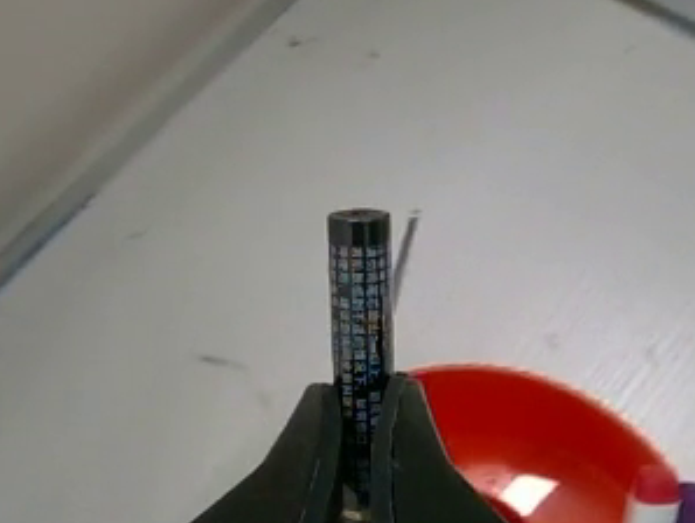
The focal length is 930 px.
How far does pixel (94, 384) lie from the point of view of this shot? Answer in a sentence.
Pixel (94, 384) is at a depth of 43.3 centimeters.
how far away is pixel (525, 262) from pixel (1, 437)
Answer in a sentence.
From pixel (1, 437) to pixel (525, 262) it is 25.4 centimeters.
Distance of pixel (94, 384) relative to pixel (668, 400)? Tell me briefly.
Straight-line distance, pixel (668, 400) to pixel (94, 384): 25.6 centimeters.
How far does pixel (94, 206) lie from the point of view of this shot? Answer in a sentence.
The image puts pixel (94, 206) at a depth of 48.2 centimeters.
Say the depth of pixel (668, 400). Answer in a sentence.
The distance from the camera to pixel (668, 400) is 36.1 centimeters.
